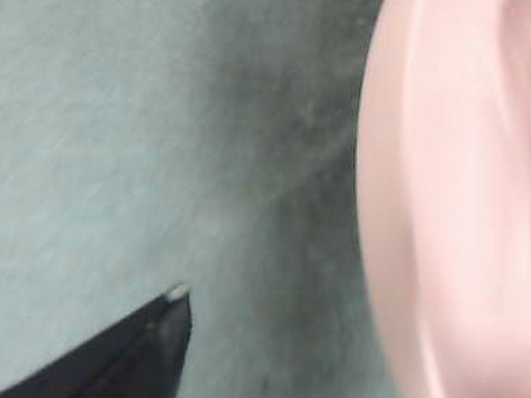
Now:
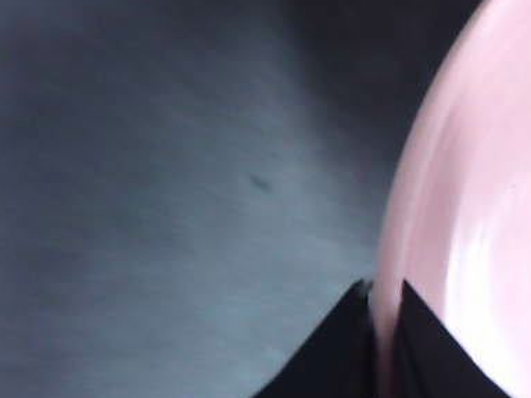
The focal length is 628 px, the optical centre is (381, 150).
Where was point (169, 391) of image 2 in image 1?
out of view
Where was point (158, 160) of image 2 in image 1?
out of view
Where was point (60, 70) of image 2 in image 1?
out of view
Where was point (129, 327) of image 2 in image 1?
out of view
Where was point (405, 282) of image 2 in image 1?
on the gripper
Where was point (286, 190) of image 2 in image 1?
out of view
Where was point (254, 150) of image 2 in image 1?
out of view
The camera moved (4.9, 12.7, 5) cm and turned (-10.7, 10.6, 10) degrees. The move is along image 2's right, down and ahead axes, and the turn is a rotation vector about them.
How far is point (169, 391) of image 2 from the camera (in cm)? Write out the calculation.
Same point in image 1: out of view, so can't triangulate
Depth by eye ≈ 25.7 cm
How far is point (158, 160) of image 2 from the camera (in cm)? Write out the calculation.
Same point in image 1: out of view, so can't triangulate
Depth by eye ≈ 25.5 cm
